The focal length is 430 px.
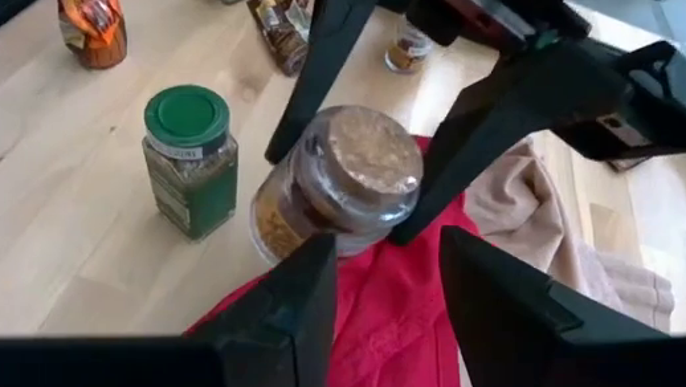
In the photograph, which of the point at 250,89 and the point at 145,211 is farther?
the point at 250,89

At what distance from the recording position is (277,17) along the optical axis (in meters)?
0.440

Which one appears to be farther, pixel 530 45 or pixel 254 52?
pixel 254 52

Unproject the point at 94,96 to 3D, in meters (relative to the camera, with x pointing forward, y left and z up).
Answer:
(0.353, 0.208, 0.081)

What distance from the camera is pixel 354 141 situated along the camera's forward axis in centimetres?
11.7

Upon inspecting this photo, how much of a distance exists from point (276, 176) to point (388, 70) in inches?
14.29

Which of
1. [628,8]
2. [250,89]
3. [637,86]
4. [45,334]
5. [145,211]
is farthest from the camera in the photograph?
[628,8]

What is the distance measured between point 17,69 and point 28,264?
0.598ft

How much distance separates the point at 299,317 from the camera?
0.065 meters

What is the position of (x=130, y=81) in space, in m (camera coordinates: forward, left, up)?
(0.370, 0.186, 0.098)

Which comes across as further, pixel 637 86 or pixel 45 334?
pixel 45 334

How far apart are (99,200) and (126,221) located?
0.087 ft

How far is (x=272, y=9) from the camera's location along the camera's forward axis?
17.55 inches

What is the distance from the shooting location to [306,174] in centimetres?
11.5

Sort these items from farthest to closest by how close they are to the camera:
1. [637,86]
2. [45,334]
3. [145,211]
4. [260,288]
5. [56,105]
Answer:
[56,105] → [145,211] → [45,334] → [637,86] → [260,288]

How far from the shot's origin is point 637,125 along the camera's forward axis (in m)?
0.145

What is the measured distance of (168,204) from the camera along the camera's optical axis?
0.917ft

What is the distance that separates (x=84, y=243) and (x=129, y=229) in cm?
2.8

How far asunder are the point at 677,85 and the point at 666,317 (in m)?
0.312

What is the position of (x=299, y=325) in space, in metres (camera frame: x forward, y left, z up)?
(0.064, 0.006, -0.019)

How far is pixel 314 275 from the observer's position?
79 mm

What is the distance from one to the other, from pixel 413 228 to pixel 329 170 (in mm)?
35

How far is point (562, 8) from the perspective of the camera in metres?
0.132
